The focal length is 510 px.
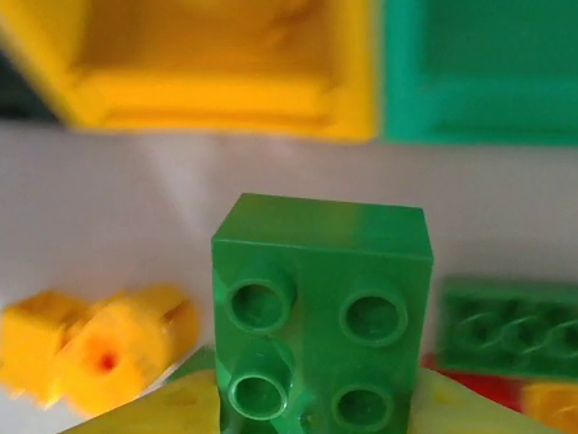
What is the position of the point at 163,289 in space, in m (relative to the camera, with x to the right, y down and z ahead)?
(-0.058, 0.034, 0.240)

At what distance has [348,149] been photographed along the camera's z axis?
213 millimetres

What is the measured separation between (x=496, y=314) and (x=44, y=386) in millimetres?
197

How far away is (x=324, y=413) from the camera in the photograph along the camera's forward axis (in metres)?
0.084

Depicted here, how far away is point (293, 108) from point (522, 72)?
2.91 inches

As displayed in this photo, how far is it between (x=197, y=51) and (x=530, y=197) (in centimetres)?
14.8

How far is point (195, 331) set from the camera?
0.240 m

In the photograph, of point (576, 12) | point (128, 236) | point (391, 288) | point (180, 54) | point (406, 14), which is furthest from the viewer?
point (128, 236)

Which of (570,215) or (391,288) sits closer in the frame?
(391,288)

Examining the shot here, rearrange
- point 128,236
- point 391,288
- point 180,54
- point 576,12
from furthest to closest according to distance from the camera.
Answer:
point 128,236 → point 180,54 → point 576,12 → point 391,288

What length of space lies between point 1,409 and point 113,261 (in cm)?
11.6

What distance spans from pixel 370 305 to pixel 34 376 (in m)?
0.210

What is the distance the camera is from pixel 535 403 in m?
0.188

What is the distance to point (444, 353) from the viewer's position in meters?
0.193

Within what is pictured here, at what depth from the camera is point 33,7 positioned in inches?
6.63

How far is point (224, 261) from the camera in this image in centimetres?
7.7

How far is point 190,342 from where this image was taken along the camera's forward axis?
0.770 feet

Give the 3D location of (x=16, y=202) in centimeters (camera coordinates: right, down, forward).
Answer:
(-13.7, -0.7, 26.1)

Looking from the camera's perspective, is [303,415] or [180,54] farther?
[180,54]

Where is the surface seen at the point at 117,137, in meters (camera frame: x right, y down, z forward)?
(-0.079, -0.037, 0.241)

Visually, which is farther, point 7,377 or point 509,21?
point 7,377

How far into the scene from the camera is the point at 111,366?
0.223m

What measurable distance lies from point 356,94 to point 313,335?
4.00 inches
